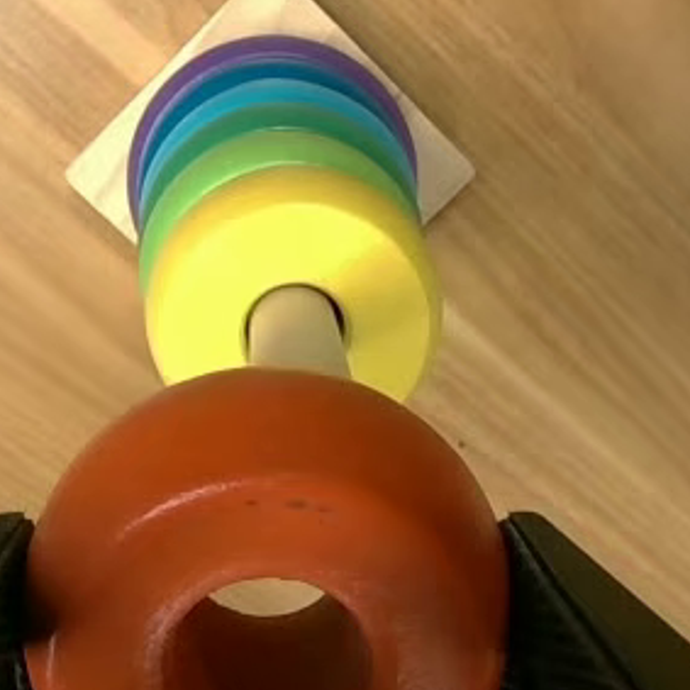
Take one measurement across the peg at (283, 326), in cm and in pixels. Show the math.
Physical size ≈ 1.5 cm
Opposite edges: (247, 322), (341, 334)
Size in pixels = √((341 - 247)² + (334 - 322)²) = 95 px
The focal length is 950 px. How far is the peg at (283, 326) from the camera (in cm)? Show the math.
Distance from the camera = focal length · physical size / size in pixels = 950 · 1.5 / 95 = 15.0 cm
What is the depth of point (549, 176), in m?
0.291
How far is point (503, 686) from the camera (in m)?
0.089
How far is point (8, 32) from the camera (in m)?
0.274
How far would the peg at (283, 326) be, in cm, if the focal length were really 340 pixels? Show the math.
Distance from the camera = focal length · physical size / size in pixels = 340 · 1.5 / 95 = 5.4 cm
